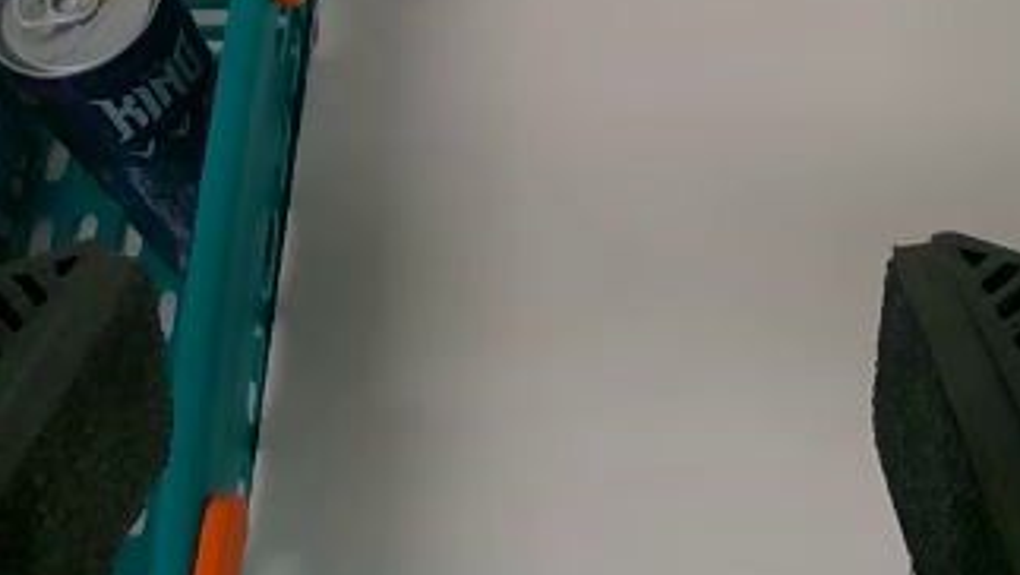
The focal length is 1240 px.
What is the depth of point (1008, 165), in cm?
34.6
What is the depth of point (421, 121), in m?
0.36
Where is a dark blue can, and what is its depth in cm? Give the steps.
Position in the image: (86, 23)
Opposite edges: (60, 141), (197, 29)
Apparent span = √((197 − 60)² + (141 − 29)²) = 177 px
Physical span ≈ 5.4 cm
Depth = focal length × physical span ÷ apparent span = 1240 × 5.4 ÷ 177 = 37.8 cm
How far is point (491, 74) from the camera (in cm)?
36.6
